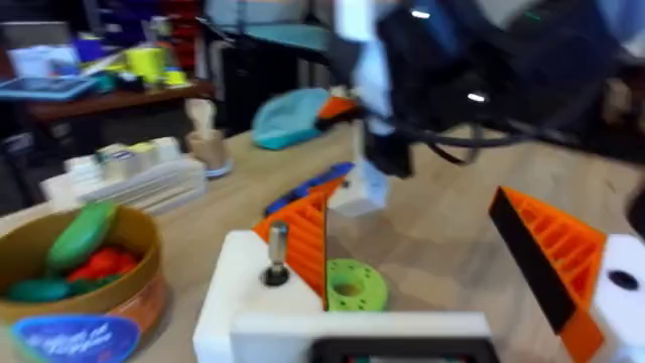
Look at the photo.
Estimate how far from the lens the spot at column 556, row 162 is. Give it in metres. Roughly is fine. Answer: 0.78 metres
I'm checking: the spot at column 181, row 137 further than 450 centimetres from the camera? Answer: No
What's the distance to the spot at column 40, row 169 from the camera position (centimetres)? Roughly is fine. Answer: 245 centimetres
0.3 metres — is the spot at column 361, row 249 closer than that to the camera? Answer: No
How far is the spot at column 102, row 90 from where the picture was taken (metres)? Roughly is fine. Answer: 1.43 metres
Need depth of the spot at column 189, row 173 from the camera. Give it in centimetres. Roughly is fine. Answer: 57 centimetres
